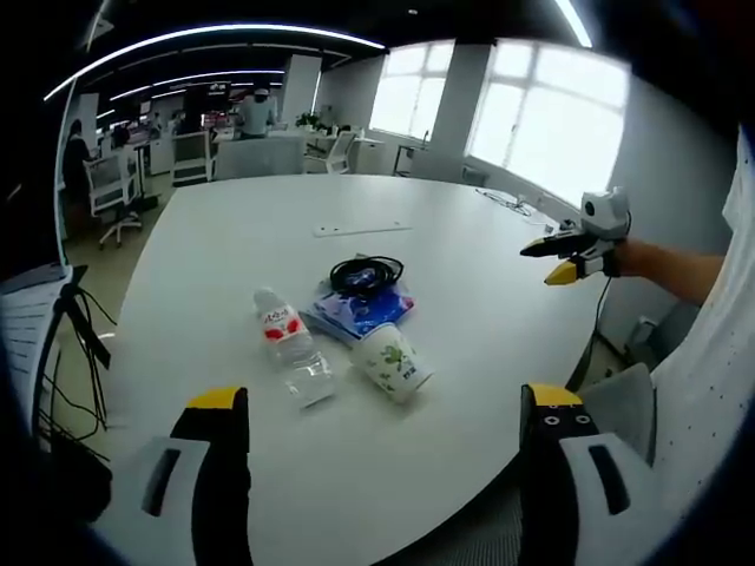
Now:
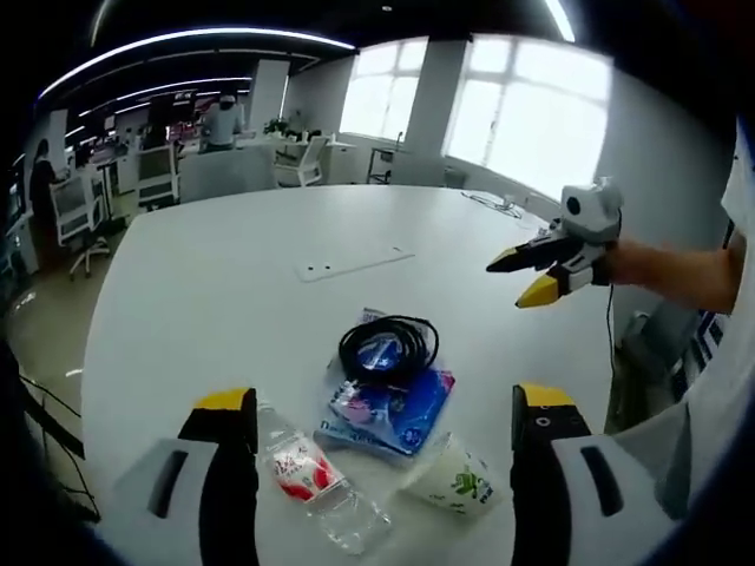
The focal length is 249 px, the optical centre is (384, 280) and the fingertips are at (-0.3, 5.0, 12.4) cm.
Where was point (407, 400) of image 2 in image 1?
[371, 308]
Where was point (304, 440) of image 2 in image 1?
[290, 308]
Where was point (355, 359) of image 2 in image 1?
[342, 281]
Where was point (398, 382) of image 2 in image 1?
[366, 293]
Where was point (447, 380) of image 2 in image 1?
[407, 303]
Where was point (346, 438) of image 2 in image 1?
[320, 318]
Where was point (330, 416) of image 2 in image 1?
[314, 309]
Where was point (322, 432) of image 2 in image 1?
[305, 312]
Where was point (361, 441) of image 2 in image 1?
[331, 325]
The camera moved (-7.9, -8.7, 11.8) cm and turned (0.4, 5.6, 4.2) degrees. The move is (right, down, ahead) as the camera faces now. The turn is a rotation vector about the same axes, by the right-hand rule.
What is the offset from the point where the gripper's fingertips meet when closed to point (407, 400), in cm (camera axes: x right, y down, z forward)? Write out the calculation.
In image 1: (371, 308)
Lens distortion: too large to triangulate
Depth ≈ 25.4 cm
Right of the camera ≈ 2.6 cm
Down from the camera ≈ 13.4 cm
Offset = (right, down, depth) - fingertips = (2.6, 13.4, 25.4) - (-0.3, 5.0, 12.4) = (2.9, 8.4, 13.0) cm
Between the fingers? no
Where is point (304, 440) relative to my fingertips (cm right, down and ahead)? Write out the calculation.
In image 1: (290, 308)
Lens distortion: too large to triangulate
Depth ≈ 17.1 cm
Right of the camera ≈ -6.7 cm
Down from the camera ≈ 13.5 cm
Offset = (right, down, depth) - fingertips = (-6.7, 13.5, 17.1) - (-0.3, 5.0, 12.4) = (-6.4, 8.5, 4.7) cm
Between the fingers? no
